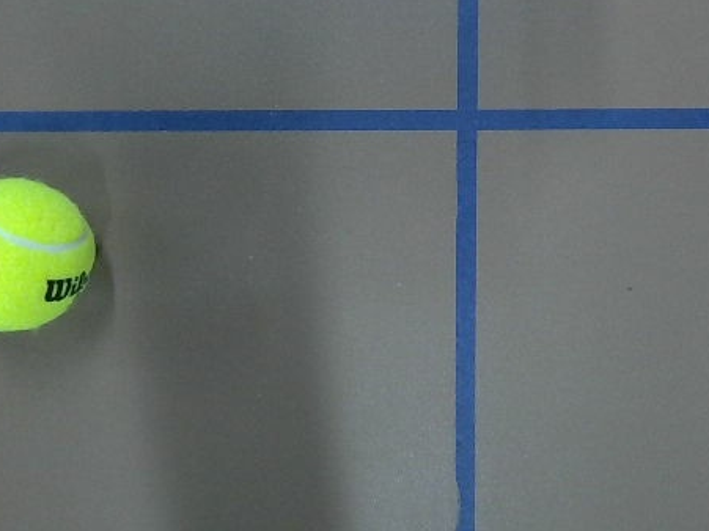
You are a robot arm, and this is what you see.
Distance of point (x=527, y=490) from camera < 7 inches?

No.

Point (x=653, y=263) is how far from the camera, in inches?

13.8 inches.

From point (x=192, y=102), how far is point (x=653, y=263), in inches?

They're about 9.5 inches apart.

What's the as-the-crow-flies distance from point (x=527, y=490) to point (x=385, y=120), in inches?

That's roughly 7.8 inches.

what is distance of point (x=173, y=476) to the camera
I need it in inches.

That's 14.9 inches.

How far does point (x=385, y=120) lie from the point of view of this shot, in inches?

Maybe 13.9 inches.

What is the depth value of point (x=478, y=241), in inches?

It's 14.0 inches away.

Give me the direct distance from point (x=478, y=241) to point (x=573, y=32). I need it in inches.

They're about 4.4 inches apart.

